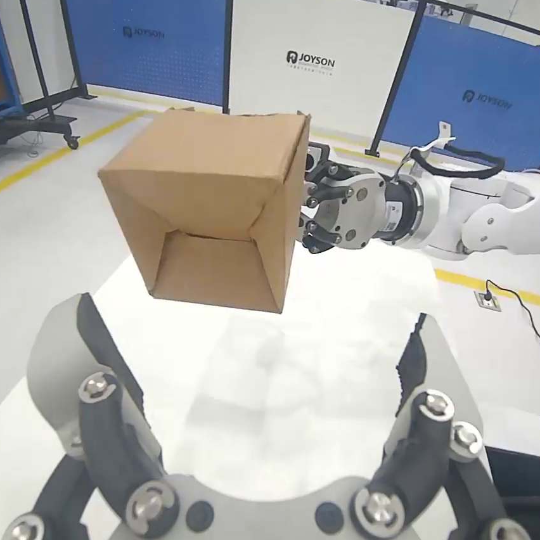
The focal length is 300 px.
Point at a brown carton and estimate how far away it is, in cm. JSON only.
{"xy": [205, 194], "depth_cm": 12.8}
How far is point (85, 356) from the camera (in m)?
0.09
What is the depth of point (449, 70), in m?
2.24
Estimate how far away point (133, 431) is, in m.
0.08
